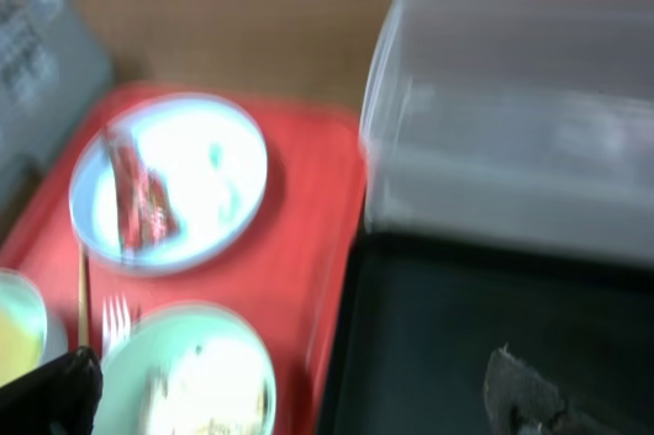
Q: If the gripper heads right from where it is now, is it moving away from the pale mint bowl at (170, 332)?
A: yes
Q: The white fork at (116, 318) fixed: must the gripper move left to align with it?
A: yes
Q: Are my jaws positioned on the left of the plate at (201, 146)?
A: no
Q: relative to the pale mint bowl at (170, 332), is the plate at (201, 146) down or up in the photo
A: up
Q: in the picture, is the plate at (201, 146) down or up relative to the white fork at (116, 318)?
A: up
